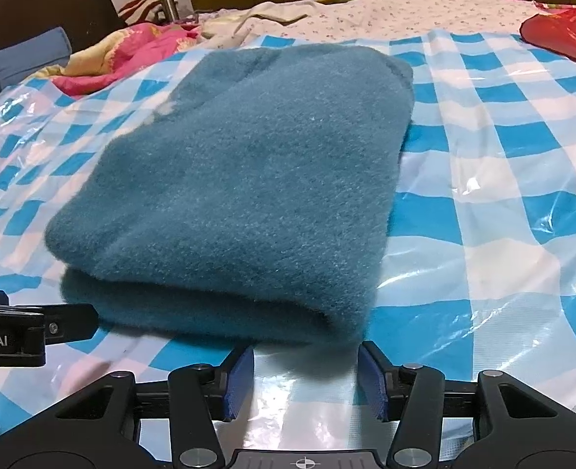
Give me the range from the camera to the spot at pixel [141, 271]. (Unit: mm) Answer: 185 mm
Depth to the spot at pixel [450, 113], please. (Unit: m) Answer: 0.347 m
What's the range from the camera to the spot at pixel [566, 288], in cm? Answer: 15.6 cm
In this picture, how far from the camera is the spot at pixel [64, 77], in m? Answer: 0.757 m
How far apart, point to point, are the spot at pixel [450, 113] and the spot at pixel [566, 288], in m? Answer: 0.248 m
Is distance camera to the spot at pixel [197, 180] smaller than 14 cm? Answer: nope
